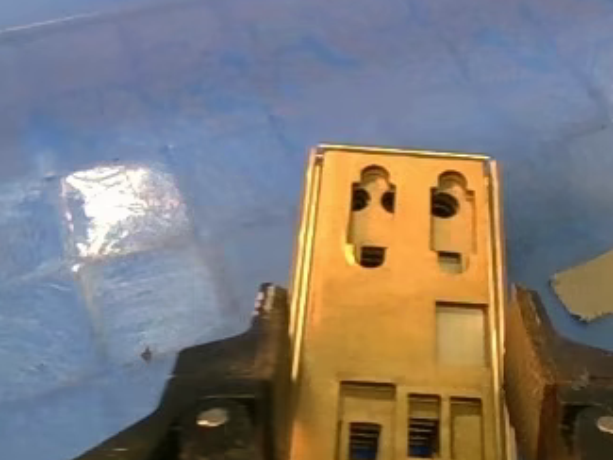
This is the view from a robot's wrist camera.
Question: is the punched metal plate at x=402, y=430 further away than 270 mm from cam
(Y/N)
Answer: N

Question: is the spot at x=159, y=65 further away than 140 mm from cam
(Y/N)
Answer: Y

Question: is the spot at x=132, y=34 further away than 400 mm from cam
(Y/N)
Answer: N

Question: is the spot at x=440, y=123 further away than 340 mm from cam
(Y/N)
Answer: N

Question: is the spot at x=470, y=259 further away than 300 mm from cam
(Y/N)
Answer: N

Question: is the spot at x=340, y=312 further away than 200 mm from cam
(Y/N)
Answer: N

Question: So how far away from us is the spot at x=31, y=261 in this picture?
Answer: 206 mm

